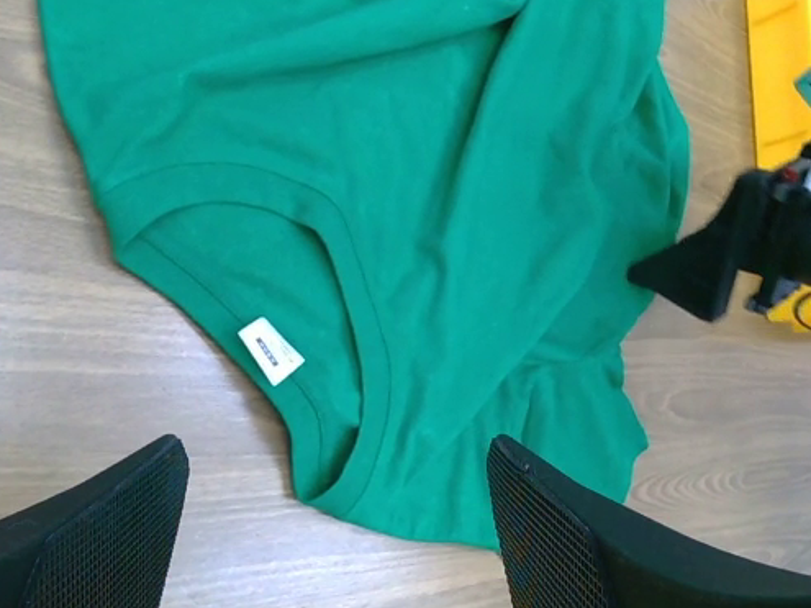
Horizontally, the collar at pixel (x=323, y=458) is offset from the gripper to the left.
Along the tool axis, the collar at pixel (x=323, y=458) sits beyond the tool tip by 9.6 centimetres.
